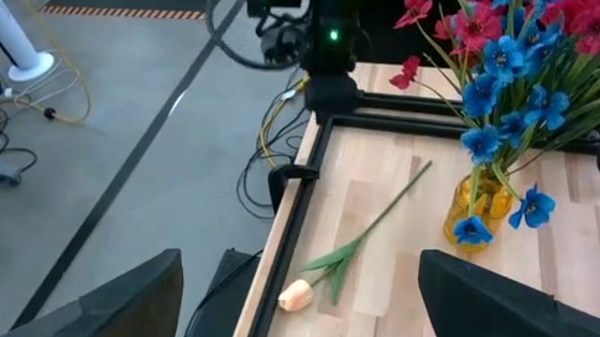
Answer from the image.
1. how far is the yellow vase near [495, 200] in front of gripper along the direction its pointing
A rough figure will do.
The yellow vase near [495, 200] is 14 inches ahead.
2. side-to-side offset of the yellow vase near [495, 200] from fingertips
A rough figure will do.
Around 10 inches right.
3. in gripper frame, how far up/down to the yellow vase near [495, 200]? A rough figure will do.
Move the gripper 4 inches down.
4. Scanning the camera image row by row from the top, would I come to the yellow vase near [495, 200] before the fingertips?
Yes.
